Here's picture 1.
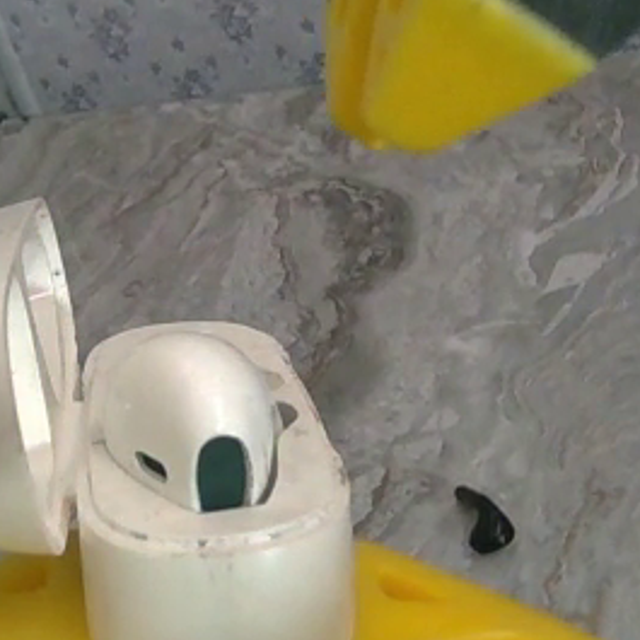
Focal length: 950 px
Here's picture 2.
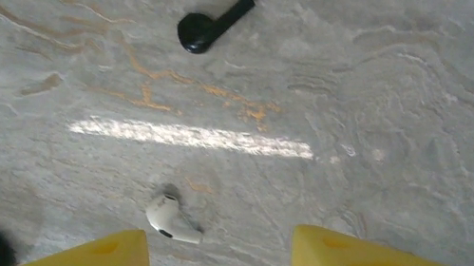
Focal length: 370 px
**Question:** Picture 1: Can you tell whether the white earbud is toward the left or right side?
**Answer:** left

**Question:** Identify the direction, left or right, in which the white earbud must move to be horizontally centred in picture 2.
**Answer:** right

